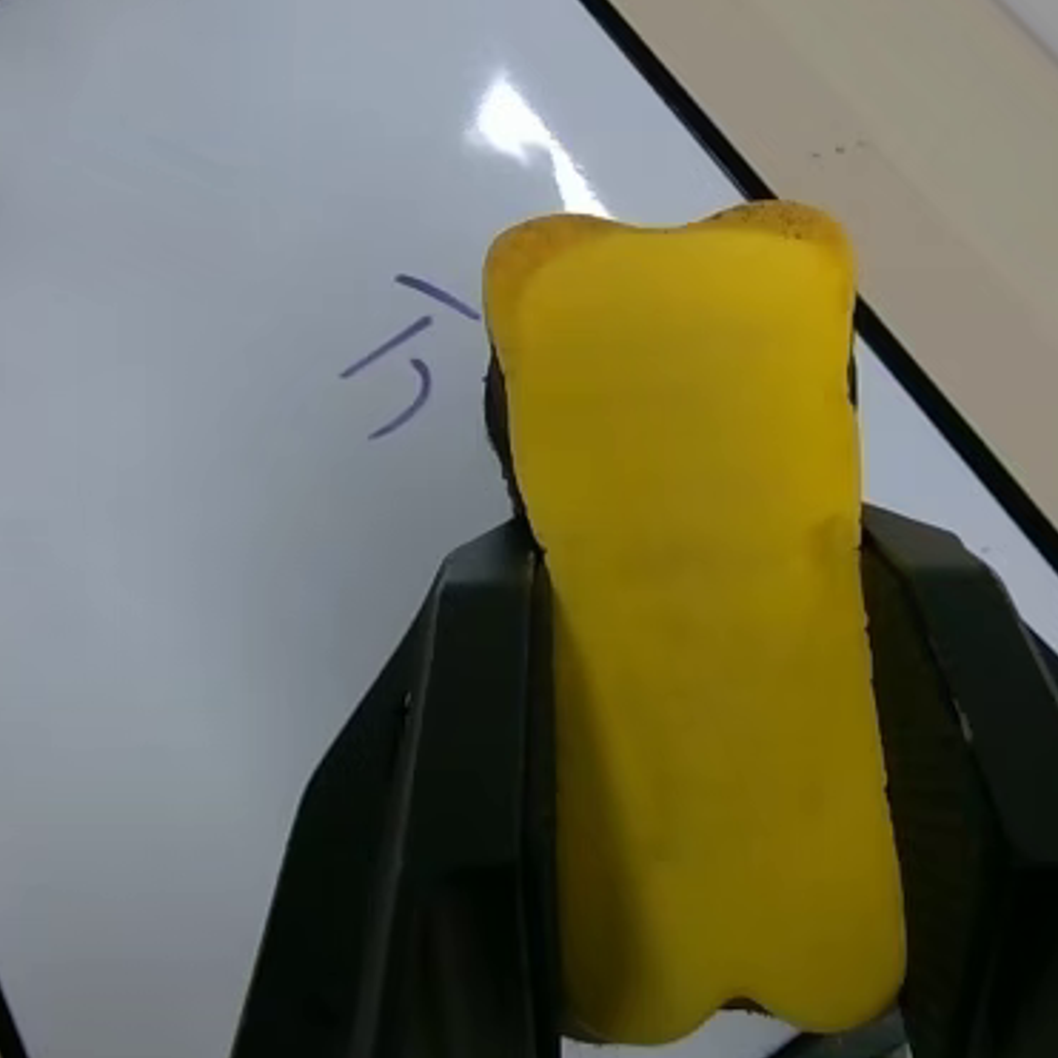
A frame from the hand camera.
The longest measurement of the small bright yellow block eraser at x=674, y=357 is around 6cm.
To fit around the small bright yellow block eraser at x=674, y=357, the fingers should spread 2cm.
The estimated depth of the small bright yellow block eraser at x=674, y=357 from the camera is 9cm.
